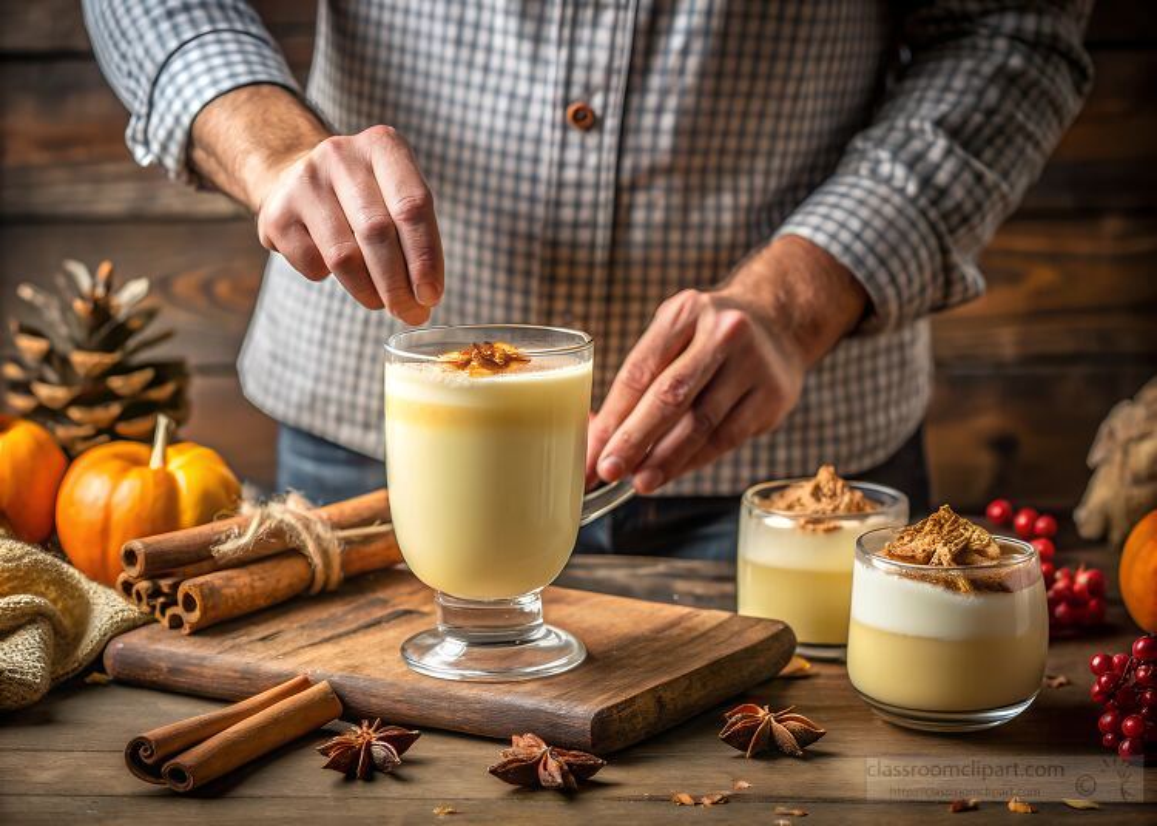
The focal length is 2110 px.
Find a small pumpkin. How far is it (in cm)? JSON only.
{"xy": [138, 497], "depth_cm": 95.7}
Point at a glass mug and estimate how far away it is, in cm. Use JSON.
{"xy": [491, 494], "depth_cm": 85.0}
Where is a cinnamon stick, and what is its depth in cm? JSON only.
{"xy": [222, 528], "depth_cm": 92.5}
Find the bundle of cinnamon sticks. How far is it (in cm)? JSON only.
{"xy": [250, 579], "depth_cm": 91.1}
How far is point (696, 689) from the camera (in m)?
0.85
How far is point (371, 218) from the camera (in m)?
0.84
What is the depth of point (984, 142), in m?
1.09
